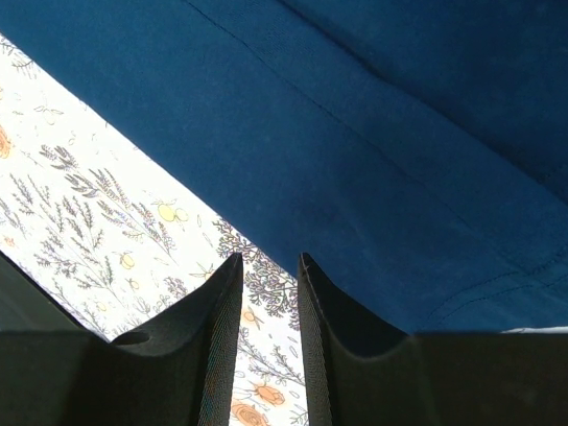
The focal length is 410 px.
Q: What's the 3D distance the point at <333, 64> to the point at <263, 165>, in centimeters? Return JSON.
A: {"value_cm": 5.2}
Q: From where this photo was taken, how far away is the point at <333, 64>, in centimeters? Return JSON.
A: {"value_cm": 14.5}
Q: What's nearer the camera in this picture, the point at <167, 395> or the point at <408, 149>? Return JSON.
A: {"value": "point at <167, 395>"}
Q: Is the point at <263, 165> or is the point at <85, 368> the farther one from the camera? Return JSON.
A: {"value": "point at <263, 165>"}
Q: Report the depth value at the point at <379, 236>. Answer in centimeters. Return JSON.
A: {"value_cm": 16.5}
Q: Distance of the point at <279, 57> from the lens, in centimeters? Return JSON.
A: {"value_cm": 15.2}
